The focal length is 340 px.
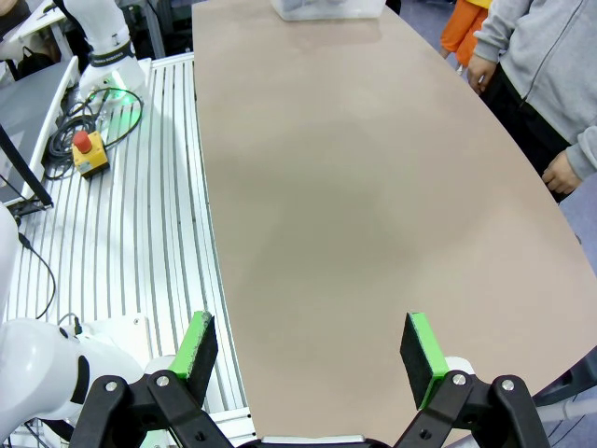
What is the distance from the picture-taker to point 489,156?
54.8 cm

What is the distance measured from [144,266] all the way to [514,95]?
94.5 centimetres

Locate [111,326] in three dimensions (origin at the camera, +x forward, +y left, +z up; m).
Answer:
(0.496, 0.322, -0.159)

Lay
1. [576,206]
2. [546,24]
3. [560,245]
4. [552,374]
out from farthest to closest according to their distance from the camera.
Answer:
[576,206]
[546,24]
[560,245]
[552,374]

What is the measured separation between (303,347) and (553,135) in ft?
2.49

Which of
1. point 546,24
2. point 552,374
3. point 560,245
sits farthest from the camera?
point 546,24

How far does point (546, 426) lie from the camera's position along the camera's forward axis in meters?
1.02

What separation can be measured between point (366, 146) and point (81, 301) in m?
0.58

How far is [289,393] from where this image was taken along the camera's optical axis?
347 mm

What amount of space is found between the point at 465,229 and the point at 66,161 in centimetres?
87.8

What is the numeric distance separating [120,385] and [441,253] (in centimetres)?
43.8

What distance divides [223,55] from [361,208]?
485 mm

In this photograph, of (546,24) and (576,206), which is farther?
(576,206)

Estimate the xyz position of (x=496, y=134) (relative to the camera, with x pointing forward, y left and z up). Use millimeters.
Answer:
(582, -394, 197)

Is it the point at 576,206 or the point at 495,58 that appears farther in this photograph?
the point at 576,206

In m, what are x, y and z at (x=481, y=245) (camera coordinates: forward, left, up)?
(0.452, -0.267, -0.020)

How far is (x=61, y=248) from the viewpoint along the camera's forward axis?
576mm

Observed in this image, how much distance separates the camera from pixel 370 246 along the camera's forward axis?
0.44 metres

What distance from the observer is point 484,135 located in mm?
577

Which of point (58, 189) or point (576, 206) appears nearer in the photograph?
point (58, 189)

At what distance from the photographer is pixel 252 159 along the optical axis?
0.51 meters

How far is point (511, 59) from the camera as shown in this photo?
0.68 m

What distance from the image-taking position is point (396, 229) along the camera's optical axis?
1.508 ft
